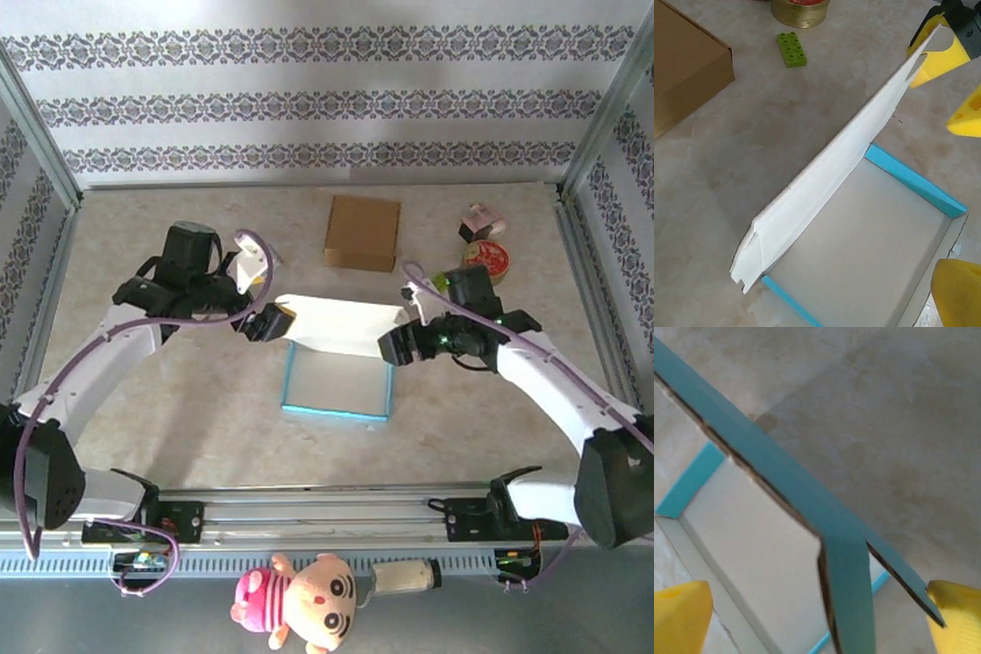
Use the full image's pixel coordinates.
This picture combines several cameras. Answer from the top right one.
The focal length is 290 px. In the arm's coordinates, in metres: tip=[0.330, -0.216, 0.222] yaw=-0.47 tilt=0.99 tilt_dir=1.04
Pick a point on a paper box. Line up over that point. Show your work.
Paper box: pixel (858, 237)
Spot straight below the gripper: (767, 313)
Offset right in the picture ≈ 0.096 m
Offset up in the picture ≈ 0.077 m
Picture right, in the arm's axes = (cos(yaw), sin(yaw)) = (cos(-0.47), sin(-0.47)) = (0.892, -0.453)
Picture up, in the arm's axes = (-sin(yaw), cos(yaw)) = (0.453, 0.892)
Move = offset right × picture right + offset up × picture up = 0.096 × (0.892, -0.453) + 0.077 × (0.453, 0.892) = (0.121, 0.025) m
New position = tip + move = (0.330, -0.216) + (0.121, 0.025) = (0.451, -0.191) m
Length of the move = √(0.121² + 0.025²) = 0.124 m
Lined up already (within 0.02 m)? 0.124 ≥ 0.02, so no
